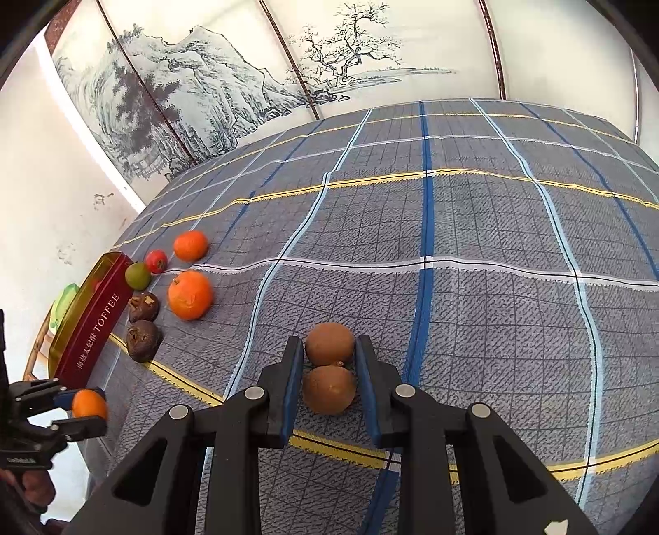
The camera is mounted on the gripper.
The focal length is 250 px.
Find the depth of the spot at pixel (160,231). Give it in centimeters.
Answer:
approximately 39.2cm
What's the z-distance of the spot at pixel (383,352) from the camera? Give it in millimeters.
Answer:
approximately 122mm
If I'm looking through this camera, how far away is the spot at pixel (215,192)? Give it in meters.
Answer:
approximately 0.388m
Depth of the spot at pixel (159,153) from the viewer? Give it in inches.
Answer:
approximately 29.2in
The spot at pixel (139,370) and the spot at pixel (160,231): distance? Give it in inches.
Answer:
approximately 12.2in
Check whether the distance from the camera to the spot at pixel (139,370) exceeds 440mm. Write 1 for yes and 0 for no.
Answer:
0
